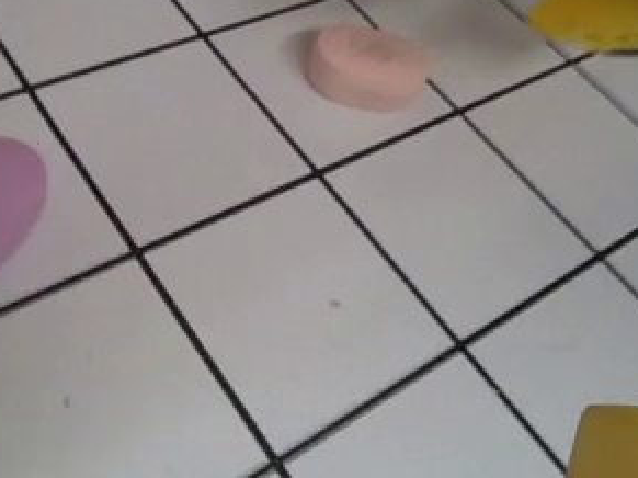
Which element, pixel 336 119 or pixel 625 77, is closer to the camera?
pixel 336 119

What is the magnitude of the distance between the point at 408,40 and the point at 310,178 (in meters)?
0.10

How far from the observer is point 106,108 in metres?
0.39

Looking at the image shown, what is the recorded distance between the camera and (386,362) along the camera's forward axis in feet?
1.20

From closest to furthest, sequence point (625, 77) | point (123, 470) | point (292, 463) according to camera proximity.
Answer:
point (123, 470), point (292, 463), point (625, 77)

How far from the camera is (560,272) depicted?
42.3 centimetres

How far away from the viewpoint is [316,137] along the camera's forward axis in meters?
0.43

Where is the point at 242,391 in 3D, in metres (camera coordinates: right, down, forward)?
(-0.030, 0.057, 0.338)

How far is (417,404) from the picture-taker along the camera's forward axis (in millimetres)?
359

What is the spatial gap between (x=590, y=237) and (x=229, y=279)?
7.36 inches

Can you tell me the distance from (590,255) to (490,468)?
0.13 meters

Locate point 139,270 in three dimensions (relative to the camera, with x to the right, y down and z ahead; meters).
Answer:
(-0.073, 0.013, 0.352)

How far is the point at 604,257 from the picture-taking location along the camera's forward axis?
1.441ft

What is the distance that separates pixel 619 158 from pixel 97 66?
0.28m

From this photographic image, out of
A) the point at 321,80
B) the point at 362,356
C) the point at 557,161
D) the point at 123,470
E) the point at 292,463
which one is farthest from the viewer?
the point at 557,161

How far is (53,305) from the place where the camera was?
0.33 meters

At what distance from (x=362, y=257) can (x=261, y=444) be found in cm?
10.0

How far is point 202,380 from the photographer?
335 millimetres

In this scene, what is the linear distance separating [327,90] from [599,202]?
149 mm

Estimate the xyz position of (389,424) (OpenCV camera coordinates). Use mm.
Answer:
(26, 70, 350)

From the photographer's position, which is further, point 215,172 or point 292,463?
point 215,172

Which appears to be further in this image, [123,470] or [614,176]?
[614,176]

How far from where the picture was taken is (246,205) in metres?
0.39
